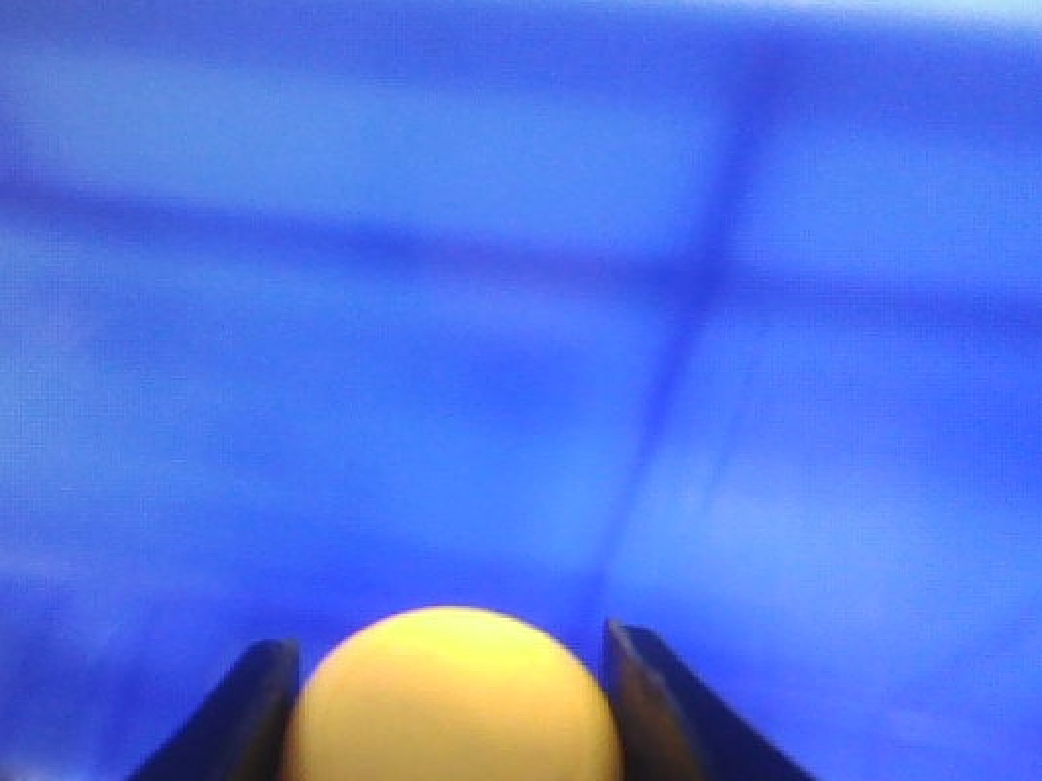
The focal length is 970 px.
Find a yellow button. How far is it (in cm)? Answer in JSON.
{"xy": [453, 762], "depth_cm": 9.6}
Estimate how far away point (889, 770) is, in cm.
19.7
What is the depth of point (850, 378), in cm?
10.8
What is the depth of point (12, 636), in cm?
21.1
